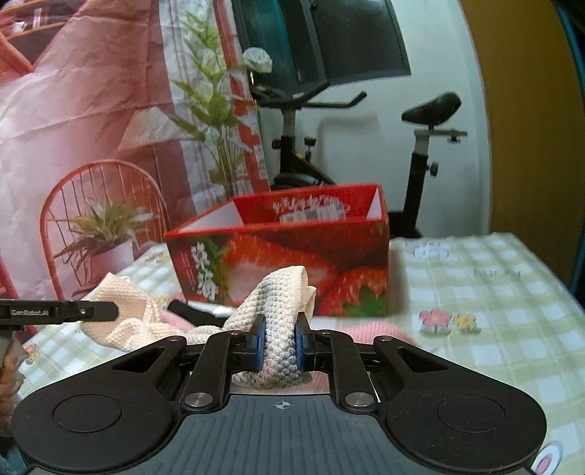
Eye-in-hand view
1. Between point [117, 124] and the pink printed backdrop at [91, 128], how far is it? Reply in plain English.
The pink printed backdrop at [91, 128] and point [117, 124] sit about 8.3 cm from each other.
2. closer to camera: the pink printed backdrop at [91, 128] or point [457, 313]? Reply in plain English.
Comparing how far the pink printed backdrop at [91, 128] and point [457, 313] are from the camera, the nearer is point [457, 313].
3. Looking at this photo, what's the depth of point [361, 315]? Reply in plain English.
The z-distance from the camera to point [361, 315] is 32.8 cm.
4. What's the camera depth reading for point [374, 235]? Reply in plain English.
The depth of point [374, 235] is 28.1 cm.
